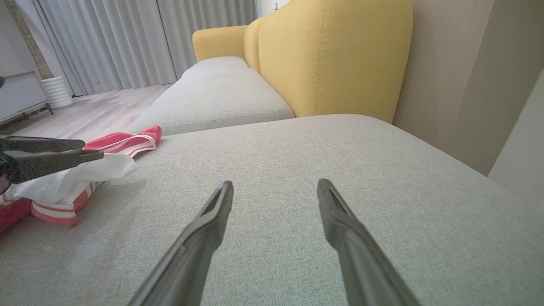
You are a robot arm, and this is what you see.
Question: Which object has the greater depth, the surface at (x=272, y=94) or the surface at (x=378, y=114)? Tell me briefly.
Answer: The surface at (x=272, y=94) is further away.

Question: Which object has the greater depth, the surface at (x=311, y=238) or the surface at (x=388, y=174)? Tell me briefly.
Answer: The surface at (x=388, y=174) is further away.

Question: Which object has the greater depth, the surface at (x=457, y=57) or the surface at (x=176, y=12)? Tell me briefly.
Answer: The surface at (x=176, y=12) is further away.

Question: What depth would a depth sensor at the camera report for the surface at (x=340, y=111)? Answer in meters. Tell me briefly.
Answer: About 0.648 m from the camera.

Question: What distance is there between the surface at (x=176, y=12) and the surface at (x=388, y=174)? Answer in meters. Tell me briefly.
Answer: Looks like 3.960 m.

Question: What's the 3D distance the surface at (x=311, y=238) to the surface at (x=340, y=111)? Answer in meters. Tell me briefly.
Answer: It's about 0.532 m.

